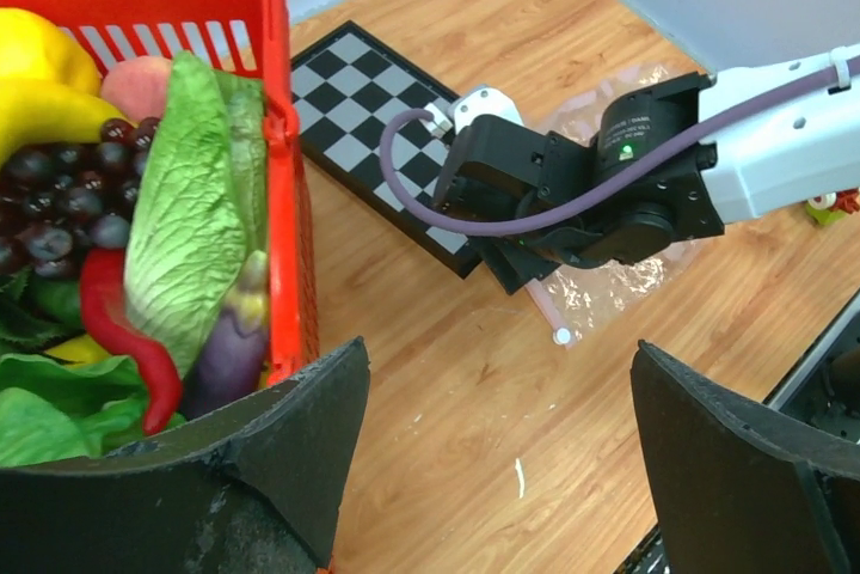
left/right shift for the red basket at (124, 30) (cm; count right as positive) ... -26.5
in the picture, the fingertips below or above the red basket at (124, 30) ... below
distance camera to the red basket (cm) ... 35.6
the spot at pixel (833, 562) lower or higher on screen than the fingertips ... lower
